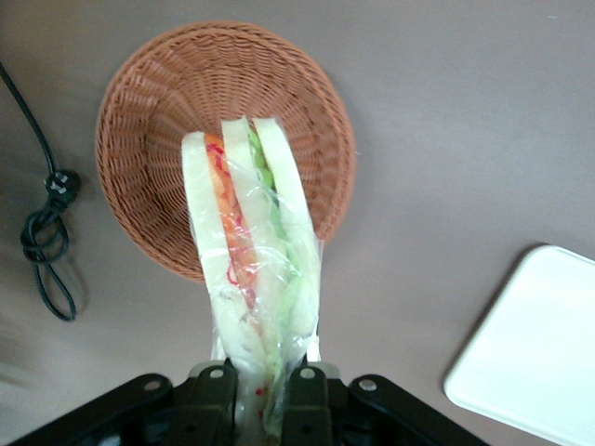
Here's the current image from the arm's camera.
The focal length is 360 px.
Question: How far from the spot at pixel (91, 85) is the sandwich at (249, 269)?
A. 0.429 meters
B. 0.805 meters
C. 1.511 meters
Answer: A

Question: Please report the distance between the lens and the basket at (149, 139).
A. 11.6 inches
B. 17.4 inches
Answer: B

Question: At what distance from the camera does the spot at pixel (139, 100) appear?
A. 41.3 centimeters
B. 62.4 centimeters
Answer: A

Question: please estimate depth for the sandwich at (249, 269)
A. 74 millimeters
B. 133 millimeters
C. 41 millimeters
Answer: B

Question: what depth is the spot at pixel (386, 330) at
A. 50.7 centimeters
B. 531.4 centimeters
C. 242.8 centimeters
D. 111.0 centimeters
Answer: A

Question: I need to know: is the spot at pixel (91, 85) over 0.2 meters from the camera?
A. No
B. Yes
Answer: B

